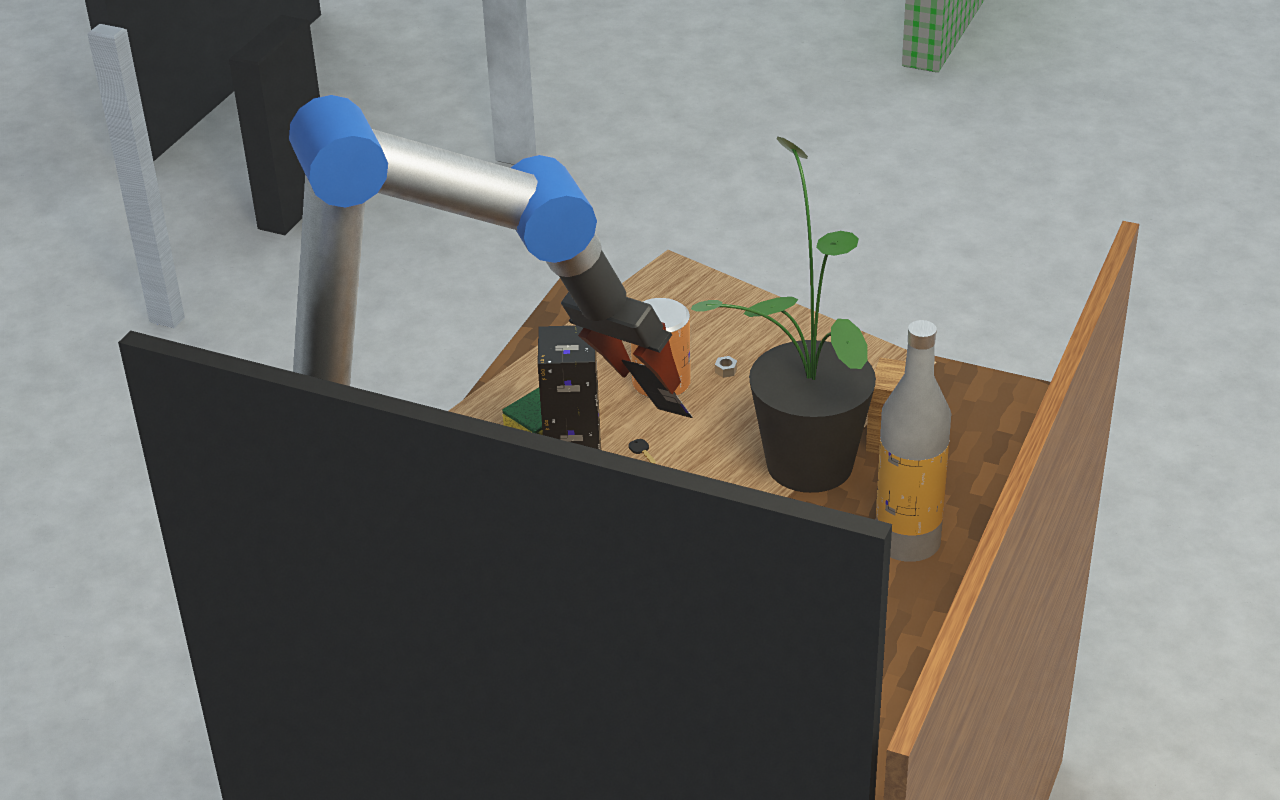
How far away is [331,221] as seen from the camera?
1.905 m

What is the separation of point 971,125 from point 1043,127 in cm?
15.2

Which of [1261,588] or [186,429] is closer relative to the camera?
[186,429]

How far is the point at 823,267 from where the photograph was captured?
2.302 m

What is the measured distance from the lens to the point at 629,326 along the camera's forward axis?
81.39 inches

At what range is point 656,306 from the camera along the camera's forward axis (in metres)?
2.568

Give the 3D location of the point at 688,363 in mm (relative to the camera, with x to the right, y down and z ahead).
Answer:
(61, -46, 2588)

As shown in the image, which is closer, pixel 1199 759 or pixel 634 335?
pixel 634 335

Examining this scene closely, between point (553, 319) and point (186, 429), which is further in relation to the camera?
point (553, 319)

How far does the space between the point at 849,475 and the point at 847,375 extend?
0.133 metres

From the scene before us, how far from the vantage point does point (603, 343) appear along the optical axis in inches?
85.23

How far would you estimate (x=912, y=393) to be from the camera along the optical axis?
222.9cm

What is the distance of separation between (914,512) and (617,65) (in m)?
2.558

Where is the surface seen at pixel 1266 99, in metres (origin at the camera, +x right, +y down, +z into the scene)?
(1.359, -0.652, 4.482)

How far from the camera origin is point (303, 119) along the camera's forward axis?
188.7cm

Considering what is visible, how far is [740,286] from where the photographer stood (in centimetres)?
278.9

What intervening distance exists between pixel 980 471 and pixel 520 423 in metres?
0.560
